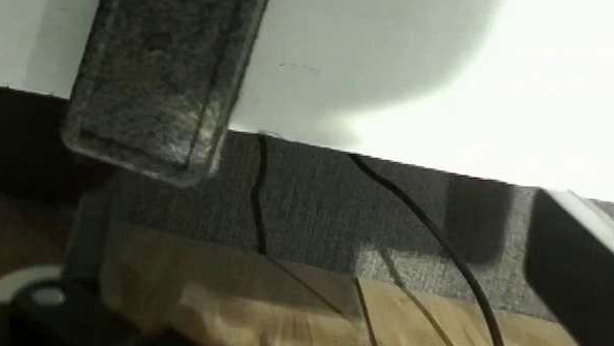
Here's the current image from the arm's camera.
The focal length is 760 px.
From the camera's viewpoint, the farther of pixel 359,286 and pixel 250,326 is pixel 359,286.
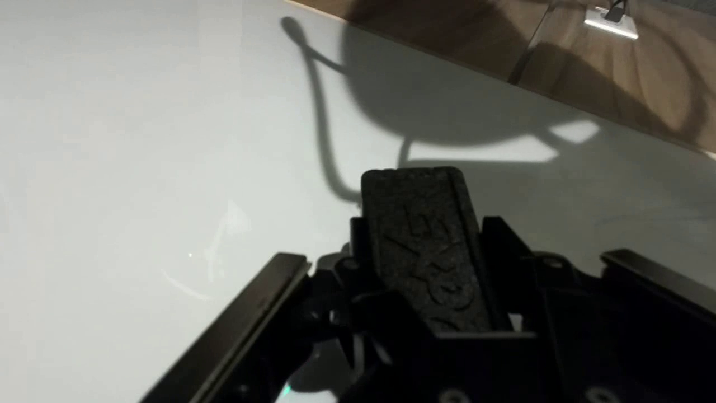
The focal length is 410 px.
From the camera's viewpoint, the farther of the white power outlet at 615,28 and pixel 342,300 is the white power outlet at 615,28.
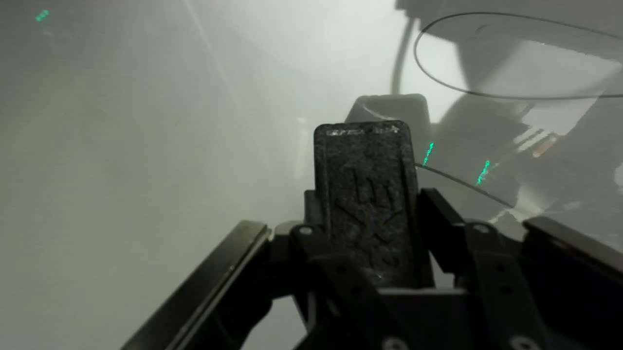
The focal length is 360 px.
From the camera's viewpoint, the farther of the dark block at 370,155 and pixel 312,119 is pixel 312,119.
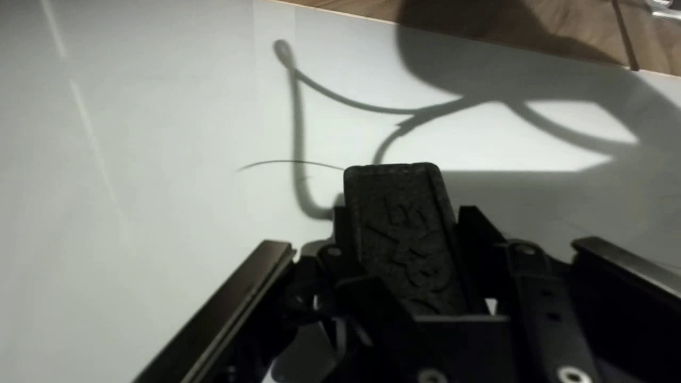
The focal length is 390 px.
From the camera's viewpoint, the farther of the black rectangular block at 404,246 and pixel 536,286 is the black rectangular block at 404,246.
